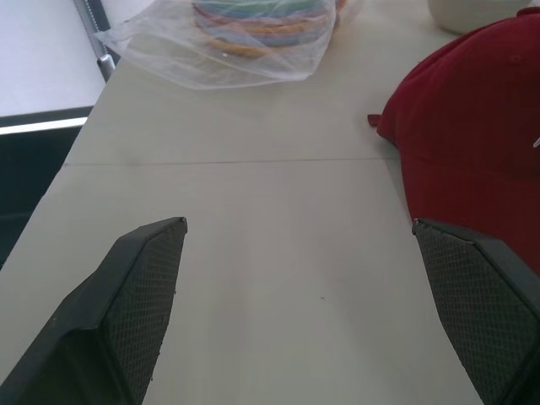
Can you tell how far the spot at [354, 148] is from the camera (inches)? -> 13.0
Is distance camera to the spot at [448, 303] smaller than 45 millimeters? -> No.
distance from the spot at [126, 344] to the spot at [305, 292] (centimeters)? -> 17.5
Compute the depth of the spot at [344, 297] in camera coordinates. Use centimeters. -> 22.0
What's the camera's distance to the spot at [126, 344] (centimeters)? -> 6.2
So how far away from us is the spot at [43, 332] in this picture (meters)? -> 0.055
